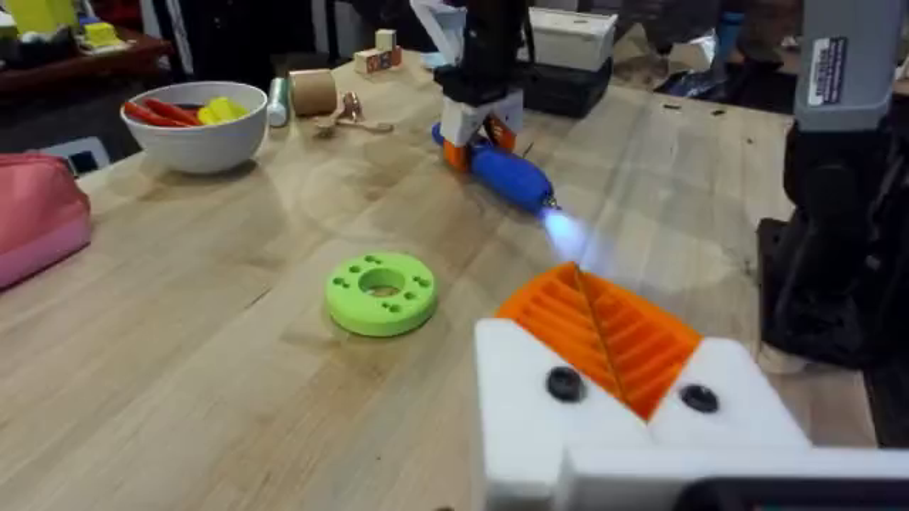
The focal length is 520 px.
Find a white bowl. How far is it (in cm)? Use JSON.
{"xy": [206, 149], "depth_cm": 54.8}
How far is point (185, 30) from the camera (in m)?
3.018
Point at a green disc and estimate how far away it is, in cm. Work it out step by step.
Location: (379, 288)
Edge pixels: (327, 294), (435, 294)
Apparent size = 435 - 327 = 108 px
Physical size: about 8.4 cm
Distance from the camera = focal length * physical size / apparent size = 520 * 8.4 / 108 = 40.4 cm
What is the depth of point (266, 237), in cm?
49.8
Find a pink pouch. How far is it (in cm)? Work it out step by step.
Location: (46, 219)
Edge pixels: (45, 155), (45, 267)
Apparent size = 267 - 155 = 112 px
Physical size: about 10.0 cm
Distance from the camera = focal length * physical size / apparent size = 520 * 10.0 / 112 = 46.4 cm
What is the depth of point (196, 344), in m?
0.382
